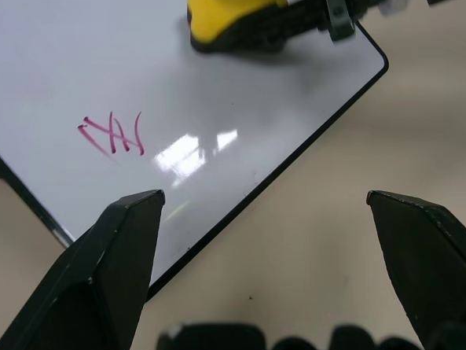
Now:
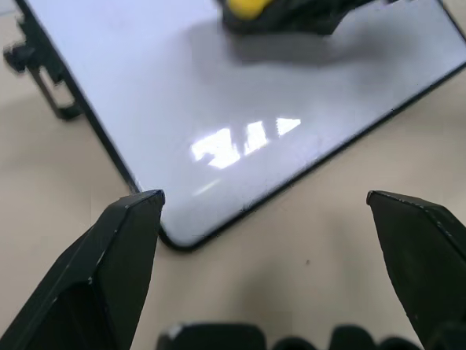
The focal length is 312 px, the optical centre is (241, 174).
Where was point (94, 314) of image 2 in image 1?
on the gripper
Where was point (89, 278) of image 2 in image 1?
on the gripper
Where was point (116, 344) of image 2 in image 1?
on the gripper
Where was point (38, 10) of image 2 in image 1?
out of view
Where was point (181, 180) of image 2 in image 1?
hidden
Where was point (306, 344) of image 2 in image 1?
on the gripper
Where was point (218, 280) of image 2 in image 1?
hidden
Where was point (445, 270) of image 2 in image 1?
on the gripper
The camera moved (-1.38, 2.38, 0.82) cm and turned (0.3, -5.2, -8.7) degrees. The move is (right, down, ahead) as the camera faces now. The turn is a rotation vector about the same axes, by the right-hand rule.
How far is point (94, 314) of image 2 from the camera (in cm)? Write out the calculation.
Same point in image 1: it moves with the camera, so can't triangulate
Depth ≈ 6.1 cm
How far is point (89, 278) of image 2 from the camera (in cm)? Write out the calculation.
Same point in image 1: it moves with the camera, so can't triangulate
Depth ≈ 5.8 cm
